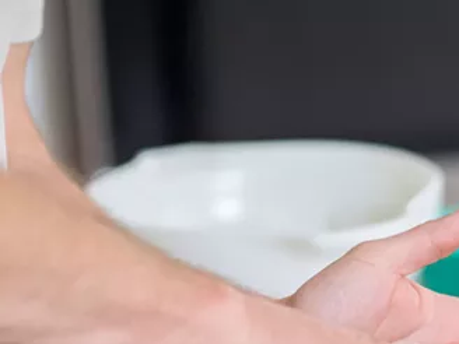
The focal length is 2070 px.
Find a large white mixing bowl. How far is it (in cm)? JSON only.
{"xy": [269, 204], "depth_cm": 184.9}
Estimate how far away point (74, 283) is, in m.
1.158
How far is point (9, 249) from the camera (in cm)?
113.9
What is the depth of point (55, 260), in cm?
115.1
